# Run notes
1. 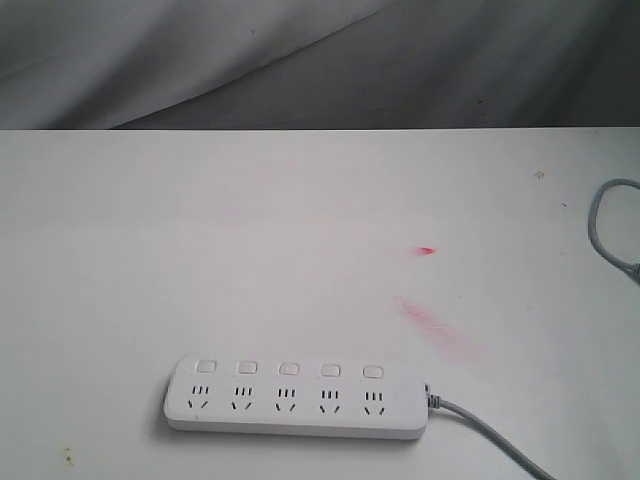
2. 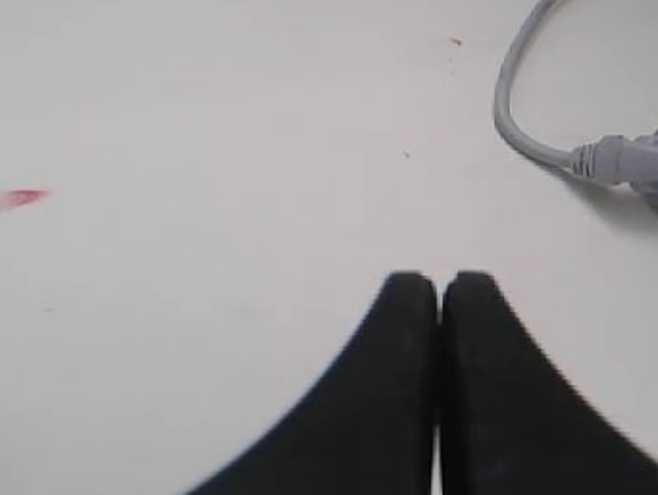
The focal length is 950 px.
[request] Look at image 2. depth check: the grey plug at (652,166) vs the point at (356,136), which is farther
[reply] Looks like the point at (356,136).
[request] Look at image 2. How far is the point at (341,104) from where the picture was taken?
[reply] Maybe 47.0 centimetres.
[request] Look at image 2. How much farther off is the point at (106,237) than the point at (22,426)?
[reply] Around 6.8 centimetres deeper.
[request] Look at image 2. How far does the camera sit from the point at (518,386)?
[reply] Close to 8.8 centimetres.
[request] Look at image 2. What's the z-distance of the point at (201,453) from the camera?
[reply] Roughly 33.1 centimetres.
